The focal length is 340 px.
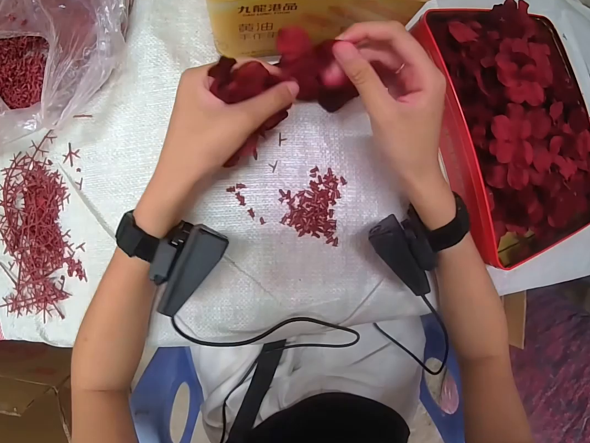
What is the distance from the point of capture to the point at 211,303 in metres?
0.310

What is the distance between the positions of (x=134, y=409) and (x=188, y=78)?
367 mm

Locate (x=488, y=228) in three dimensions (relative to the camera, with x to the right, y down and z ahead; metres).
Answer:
(0.183, 0.003, 0.281)

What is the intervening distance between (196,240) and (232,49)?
0.177 meters

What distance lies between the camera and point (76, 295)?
292mm

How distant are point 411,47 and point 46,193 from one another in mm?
350

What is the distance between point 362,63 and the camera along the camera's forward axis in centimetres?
20.5

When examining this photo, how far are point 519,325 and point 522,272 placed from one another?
39.8 centimetres

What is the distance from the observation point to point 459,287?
0.927 ft

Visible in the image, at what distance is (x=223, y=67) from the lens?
21.8 cm

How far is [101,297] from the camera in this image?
24.0 cm

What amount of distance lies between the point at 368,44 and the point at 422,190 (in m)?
0.114

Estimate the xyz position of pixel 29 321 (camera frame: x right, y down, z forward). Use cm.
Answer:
(-29.3, 10.7, 28.0)

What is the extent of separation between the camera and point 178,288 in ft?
0.751

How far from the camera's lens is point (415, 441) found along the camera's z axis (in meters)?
1.015

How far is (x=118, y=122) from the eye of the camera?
0.289 m

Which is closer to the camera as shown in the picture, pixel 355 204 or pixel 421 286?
pixel 421 286

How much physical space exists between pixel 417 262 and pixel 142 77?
0.300 meters

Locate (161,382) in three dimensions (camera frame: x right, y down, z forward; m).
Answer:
(-0.173, 0.213, 0.390)
